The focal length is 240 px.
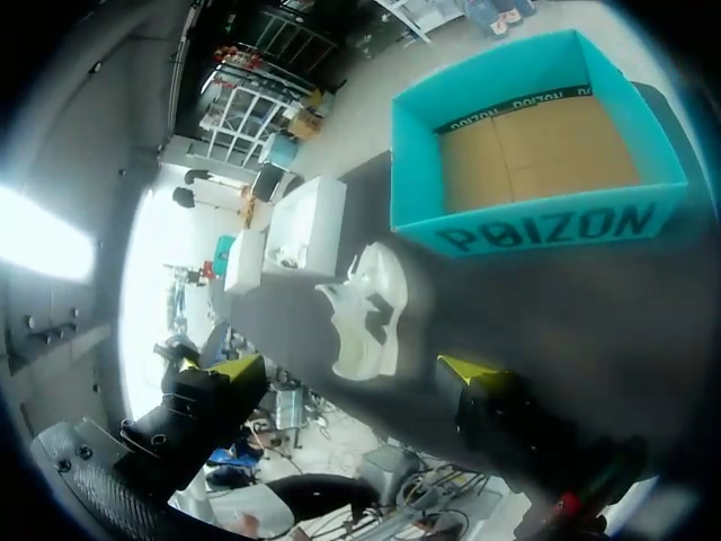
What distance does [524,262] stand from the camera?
0.30 metres

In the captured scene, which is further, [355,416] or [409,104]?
[355,416]

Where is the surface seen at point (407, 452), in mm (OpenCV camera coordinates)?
(298, 991, 1007)

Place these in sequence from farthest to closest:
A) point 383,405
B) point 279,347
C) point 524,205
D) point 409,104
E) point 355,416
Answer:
point 279,347
point 355,416
point 383,405
point 409,104
point 524,205

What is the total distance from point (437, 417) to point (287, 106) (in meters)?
3.62

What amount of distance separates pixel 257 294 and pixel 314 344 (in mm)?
687

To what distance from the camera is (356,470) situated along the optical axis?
139.1 cm

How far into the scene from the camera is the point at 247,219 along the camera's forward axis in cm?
427.5

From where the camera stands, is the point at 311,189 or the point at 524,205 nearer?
the point at 524,205

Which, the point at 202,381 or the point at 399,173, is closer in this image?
the point at 202,381

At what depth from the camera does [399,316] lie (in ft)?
1.55

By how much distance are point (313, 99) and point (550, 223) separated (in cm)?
361.9

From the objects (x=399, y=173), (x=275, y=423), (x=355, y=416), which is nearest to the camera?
(x=399, y=173)

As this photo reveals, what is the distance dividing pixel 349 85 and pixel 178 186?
12.207ft

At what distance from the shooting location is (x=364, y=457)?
100.0 cm

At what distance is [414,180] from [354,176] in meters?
0.37

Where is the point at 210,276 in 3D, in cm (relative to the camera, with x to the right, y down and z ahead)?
(-246.7, 8.4, 358.8)

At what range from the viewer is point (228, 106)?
2547 millimetres

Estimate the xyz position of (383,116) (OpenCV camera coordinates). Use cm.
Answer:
(29.0, -146.8, 189.7)

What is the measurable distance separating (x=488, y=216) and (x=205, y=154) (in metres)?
5.46

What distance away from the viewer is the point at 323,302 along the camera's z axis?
0.70m

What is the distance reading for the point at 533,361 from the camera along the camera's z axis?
25.7 cm

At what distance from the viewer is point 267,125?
3.50 m
